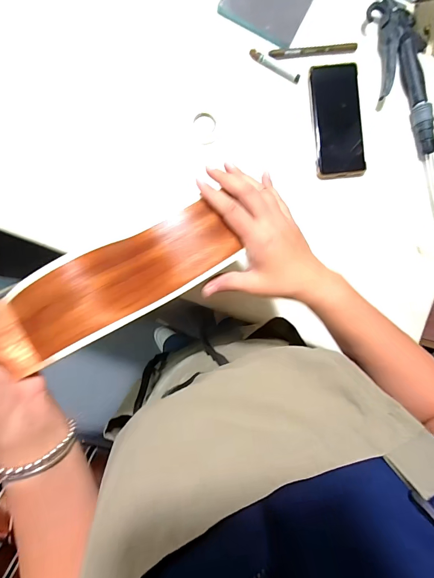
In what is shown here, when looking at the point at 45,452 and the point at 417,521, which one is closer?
the point at 417,521

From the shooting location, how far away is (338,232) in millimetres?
510

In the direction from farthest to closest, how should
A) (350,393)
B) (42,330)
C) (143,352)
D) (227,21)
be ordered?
(143,352)
(227,21)
(42,330)
(350,393)

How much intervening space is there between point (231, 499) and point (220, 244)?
204 mm

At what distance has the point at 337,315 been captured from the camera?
0.314 m

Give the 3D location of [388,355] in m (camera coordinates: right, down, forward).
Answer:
(0.159, 0.062, 0.305)

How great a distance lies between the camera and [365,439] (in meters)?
0.182

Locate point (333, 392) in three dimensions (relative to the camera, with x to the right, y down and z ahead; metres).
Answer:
(0.078, 0.070, 0.220)

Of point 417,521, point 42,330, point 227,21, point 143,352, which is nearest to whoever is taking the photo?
point 417,521

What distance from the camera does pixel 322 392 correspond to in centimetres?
22.4

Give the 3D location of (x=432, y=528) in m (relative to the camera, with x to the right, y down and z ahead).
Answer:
(0.097, 0.109, 0.148)

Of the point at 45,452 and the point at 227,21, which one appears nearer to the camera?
the point at 45,452

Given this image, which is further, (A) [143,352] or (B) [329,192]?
(A) [143,352]

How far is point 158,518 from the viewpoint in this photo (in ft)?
0.571

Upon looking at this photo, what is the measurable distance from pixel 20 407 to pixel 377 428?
239 mm

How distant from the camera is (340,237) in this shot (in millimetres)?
510

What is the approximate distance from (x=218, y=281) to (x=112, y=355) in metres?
0.955

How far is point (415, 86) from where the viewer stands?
0.497 m

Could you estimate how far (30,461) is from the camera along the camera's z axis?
24.3 cm

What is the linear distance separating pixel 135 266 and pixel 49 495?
0.640ft

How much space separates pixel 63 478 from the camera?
0.268 metres

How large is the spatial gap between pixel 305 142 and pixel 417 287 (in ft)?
0.941

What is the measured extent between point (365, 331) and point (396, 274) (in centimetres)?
25.9
